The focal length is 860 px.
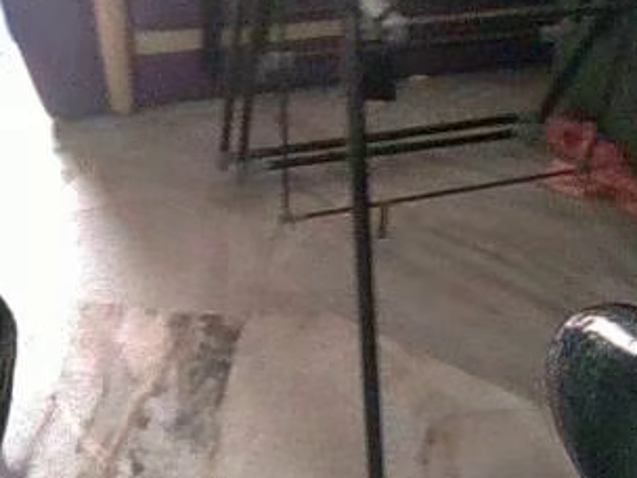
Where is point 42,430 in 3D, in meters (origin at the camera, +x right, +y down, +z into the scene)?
(-0.343, 0.239, 1.033)

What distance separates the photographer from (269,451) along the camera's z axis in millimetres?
1024

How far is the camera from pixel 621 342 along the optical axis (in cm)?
9.1

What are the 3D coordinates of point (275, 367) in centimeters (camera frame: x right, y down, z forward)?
(-5.8, 17.1, 113.0)

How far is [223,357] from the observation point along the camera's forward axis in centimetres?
114.1

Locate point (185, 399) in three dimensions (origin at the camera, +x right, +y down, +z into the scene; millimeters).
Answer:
(-171, 205, 1082)

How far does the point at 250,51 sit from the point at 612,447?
45.19 inches

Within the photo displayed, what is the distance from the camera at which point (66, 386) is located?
1091 millimetres

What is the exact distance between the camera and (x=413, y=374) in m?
1.134

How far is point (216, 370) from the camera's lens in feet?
3.687

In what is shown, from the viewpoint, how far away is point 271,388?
1103 mm

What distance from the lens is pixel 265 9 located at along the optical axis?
1115mm

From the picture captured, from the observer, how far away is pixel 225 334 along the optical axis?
1178 mm
